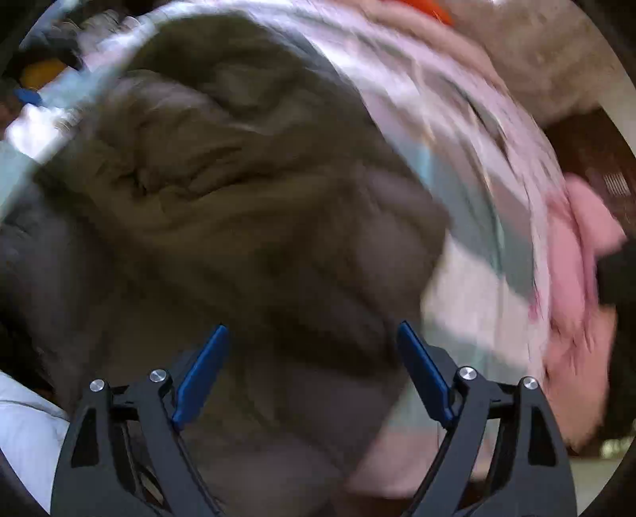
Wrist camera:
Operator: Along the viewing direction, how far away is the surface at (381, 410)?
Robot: About 7.8 inches.
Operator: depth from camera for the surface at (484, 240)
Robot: Around 13.0 inches.
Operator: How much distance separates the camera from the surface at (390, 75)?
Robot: Roughly 15.6 inches.
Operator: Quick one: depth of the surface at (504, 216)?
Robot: The depth is 14.4 inches.
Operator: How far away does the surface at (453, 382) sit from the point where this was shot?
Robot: Looks like 2.7 inches.
